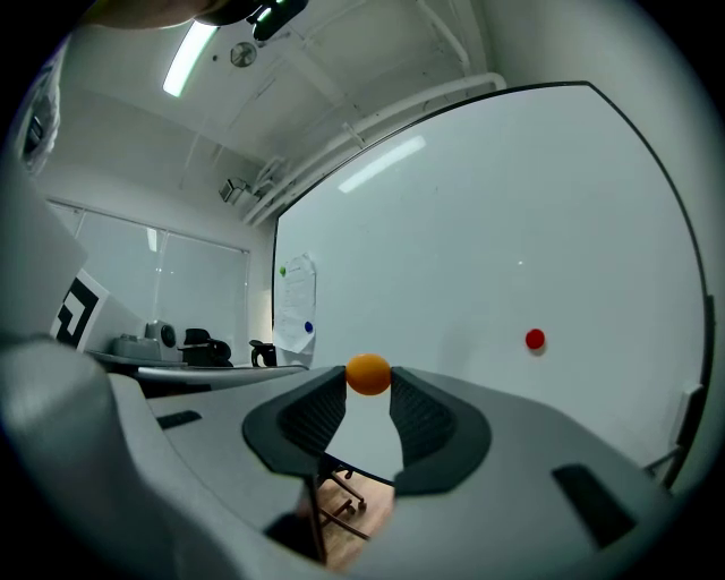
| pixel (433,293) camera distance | 284 millimetres. |
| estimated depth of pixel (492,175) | 234 millimetres. |
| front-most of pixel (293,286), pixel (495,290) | Pixel (495,290). |
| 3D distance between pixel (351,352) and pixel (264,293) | 2513 millimetres. |
